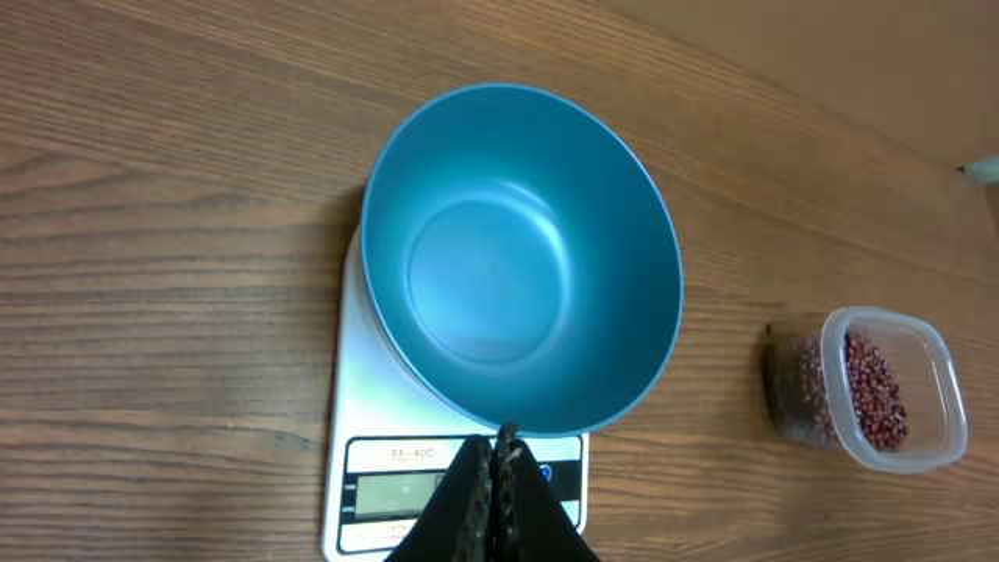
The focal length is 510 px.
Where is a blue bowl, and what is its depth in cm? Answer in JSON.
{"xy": [522, 250], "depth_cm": 30.2}
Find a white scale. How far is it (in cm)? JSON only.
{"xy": [400, 431], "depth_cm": 26.3}
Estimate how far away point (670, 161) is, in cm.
44.2
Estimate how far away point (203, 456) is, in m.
0.24
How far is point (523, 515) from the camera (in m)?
0.06
